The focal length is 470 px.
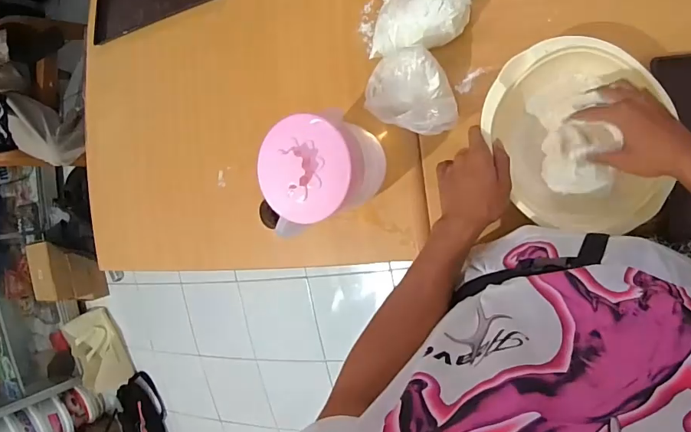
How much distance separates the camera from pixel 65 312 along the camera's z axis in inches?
77.33

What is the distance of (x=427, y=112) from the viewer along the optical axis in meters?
0.523

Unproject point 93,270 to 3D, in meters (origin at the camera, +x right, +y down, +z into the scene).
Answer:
(-1.163, 0.266, 1.914)

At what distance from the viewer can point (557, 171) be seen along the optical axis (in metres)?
0.493

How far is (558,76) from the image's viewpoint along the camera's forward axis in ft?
1.661

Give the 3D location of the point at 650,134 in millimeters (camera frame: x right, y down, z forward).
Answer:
(283, -73, 369)

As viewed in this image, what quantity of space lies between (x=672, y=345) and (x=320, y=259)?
0.513 meters

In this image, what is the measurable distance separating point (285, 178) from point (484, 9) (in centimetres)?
33.8

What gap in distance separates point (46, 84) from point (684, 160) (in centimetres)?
183.7

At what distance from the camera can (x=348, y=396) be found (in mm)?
407

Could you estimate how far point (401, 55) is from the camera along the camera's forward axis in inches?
21.28

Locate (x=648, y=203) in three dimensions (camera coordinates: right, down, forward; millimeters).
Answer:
(335, -8, 448)

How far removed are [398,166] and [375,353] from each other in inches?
11.52

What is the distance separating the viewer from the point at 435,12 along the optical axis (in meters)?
0.532

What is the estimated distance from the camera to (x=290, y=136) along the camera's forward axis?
20.20 inches

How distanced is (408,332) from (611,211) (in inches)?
11.31

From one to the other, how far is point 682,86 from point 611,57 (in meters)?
0.541

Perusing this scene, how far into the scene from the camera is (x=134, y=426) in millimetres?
1948
